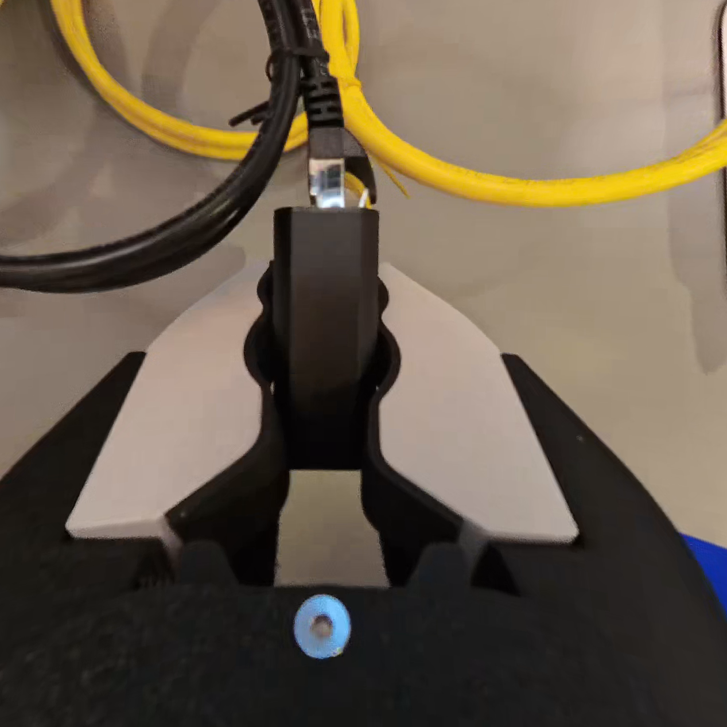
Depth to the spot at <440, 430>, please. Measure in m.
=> 0.080
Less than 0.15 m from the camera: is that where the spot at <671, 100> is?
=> No
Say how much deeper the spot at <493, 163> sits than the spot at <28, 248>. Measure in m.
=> 0.089
